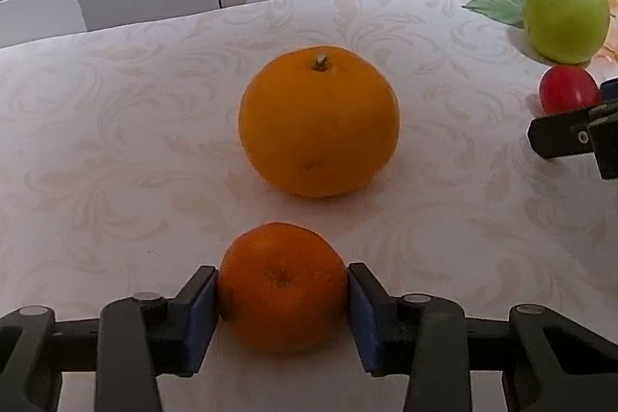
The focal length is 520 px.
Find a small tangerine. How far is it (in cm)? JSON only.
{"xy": [282, 287], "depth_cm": 13.3}
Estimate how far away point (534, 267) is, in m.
0.169
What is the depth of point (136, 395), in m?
0.068
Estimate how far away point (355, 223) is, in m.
0.191
